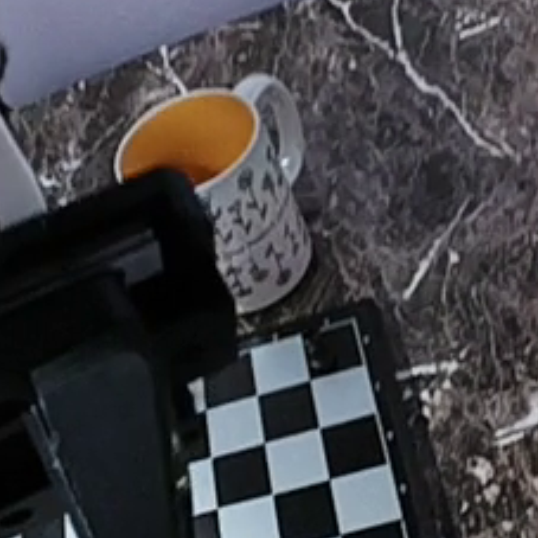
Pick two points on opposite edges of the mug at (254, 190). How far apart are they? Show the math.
True size ~ 12.8 cm
Edges: (172, 101), (312, 252)
Apparent size = sqrt((312 - 172)**2 + (252 - 101)**2) = 206 px
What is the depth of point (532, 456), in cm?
41.6
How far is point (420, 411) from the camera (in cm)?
44.9
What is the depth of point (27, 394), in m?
0.12
